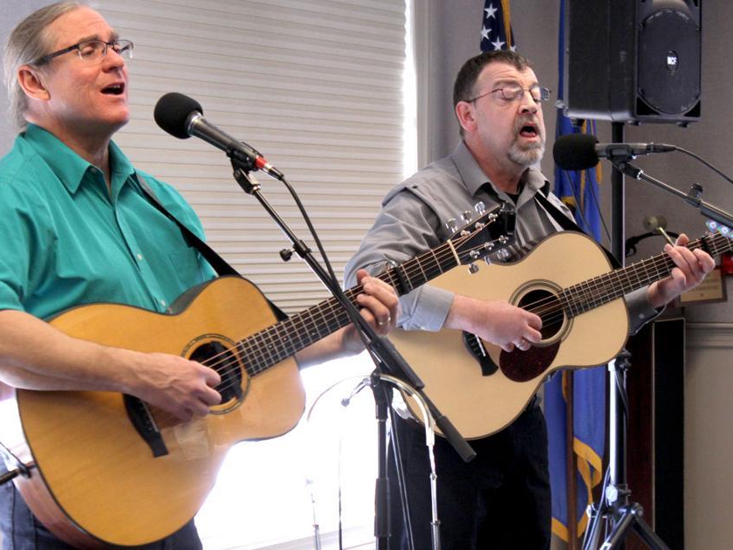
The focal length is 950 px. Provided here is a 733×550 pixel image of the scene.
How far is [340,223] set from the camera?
3.71 meters

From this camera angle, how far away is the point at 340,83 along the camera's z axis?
3.69 meters

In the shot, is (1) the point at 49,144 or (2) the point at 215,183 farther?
(2) the point at 215,183

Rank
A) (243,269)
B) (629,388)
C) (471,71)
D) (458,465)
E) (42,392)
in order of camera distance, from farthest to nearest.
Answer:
(629,388) → (243,269) → (471,71) → (458,465) → (42,392)

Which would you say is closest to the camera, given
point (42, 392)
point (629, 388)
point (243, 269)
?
point (42, 392)

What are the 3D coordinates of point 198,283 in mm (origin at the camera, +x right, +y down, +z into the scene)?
(-358, 18, 2019)

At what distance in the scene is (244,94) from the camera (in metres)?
3.40

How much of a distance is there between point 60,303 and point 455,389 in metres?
1.13

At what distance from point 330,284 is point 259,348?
0.32 m

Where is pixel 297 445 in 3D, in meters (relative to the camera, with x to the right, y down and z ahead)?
(-0.27, 0.66, 3.65)

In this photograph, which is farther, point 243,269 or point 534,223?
point 243,269

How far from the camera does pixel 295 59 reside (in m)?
3.55

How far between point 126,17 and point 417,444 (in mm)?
1719

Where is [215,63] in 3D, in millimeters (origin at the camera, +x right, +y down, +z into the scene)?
(-529, -743, 3325)

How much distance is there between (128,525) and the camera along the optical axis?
5.38 feet

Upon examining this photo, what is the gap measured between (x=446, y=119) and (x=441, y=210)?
1.48m

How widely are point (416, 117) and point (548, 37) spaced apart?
2.86 ft

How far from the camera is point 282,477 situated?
362 cm

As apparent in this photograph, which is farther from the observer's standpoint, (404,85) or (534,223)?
(404,85)

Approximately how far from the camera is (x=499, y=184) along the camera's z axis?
2.74 metres

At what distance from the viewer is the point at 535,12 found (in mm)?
4253

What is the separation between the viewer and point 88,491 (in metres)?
1.61

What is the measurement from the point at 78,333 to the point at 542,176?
1.56 metres
